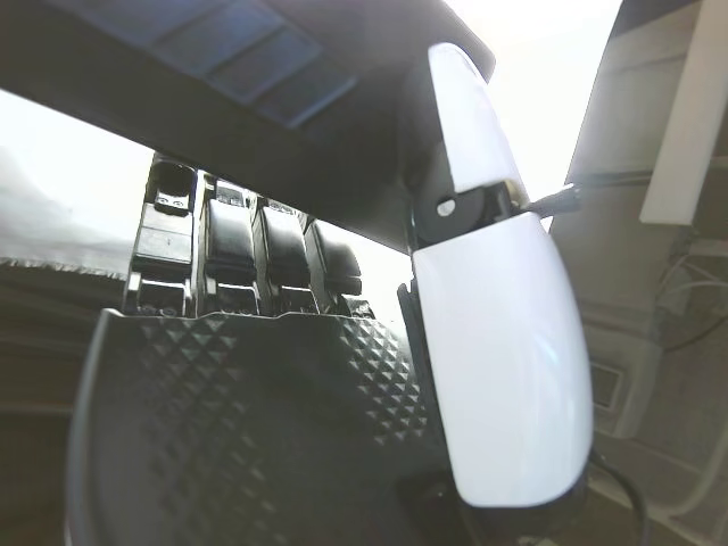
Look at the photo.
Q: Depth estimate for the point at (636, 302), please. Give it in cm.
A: 153.2 cm
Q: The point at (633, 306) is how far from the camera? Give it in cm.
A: 153.8 cm
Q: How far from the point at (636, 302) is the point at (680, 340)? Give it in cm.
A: 22.6 cm
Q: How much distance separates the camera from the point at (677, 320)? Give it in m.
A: 1.483 m
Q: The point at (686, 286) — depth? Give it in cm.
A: 145.7 cm
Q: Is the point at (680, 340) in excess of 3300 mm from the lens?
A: No
